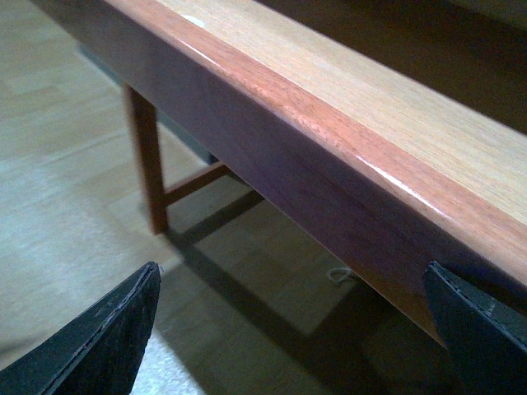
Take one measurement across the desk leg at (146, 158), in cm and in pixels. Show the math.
True size ≈ 4.9 cm
Edge pixels: (137, 160), (160, 156)
Size in the image = √((160 − 137)² + (160 − 156)²) = 23 px
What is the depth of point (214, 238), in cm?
94.2
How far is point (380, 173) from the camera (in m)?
0.100
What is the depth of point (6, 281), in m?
0.785
